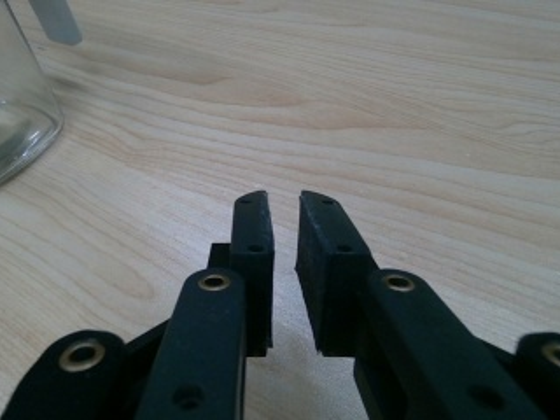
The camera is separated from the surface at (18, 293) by 12.9 cm.
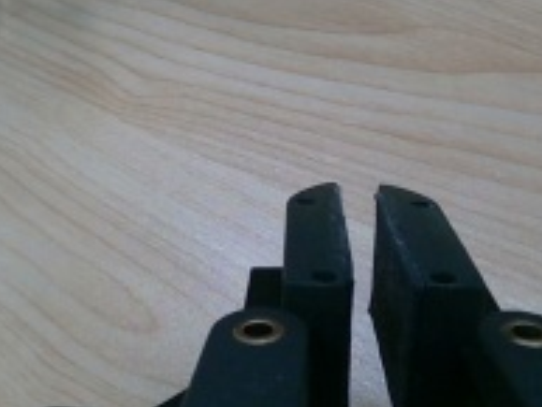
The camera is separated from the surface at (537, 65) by 18.1 cm.
